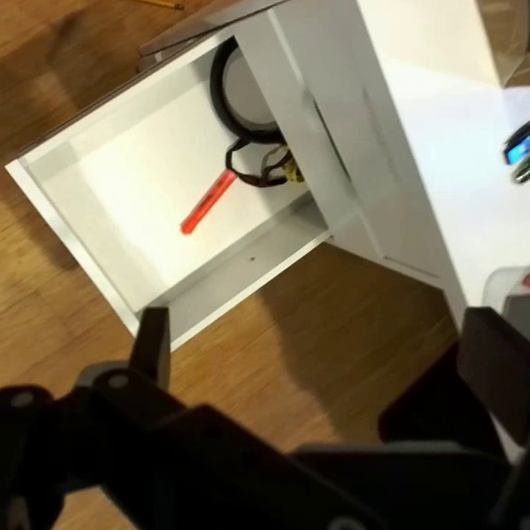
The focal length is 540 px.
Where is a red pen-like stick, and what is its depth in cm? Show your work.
Location: (229, 175)
Edge pixels: (182, 233), (233, 171)
Size in pixels = √((233 − 182)² + (233 − 171)²) = 80 px
Real size ≈ 12.2 cm
Distance = focal length × real size / size in pixels = 540 × 12.2 / 80 = 82.3 cm
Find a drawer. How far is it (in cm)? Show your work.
Location: (114, 177)
Edge pixels: (115, 92), (255, 291)
Size in pixels = √((255 − 115)² + (291 − 92)²) = 243 px
Real size ≈ 32.1 cm
Distance = focal length × real size / size in pixels = 540 × 32.1 / 243 = 71.3 cm
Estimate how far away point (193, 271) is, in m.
0.854
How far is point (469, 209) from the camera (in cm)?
50.7
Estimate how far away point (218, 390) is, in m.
1.337
